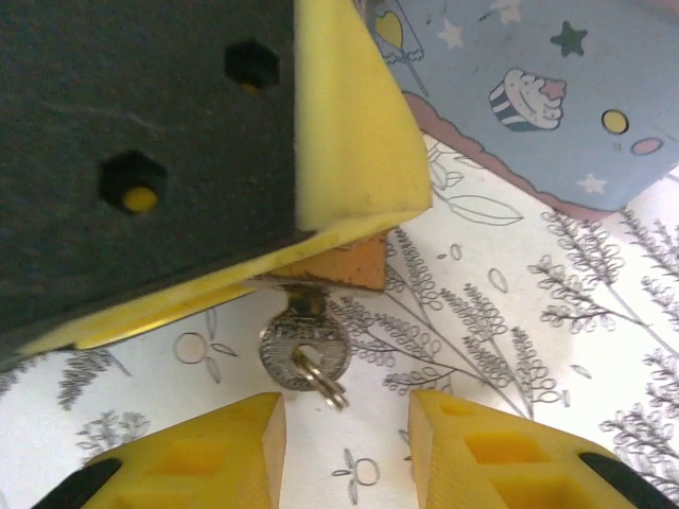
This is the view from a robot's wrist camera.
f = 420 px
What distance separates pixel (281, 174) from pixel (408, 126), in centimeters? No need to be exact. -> Around 3 centimeters.
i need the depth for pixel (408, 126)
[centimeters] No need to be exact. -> About 6 centimeters.
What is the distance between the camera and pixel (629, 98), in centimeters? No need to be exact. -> Close to 8 centimeters.
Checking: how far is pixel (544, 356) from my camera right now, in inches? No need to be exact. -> Pixel (544, 356) sits about 4 inches away.
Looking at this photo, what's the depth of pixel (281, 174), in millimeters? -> I'd estimate 40 millimeters.
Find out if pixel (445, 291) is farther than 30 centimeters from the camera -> no
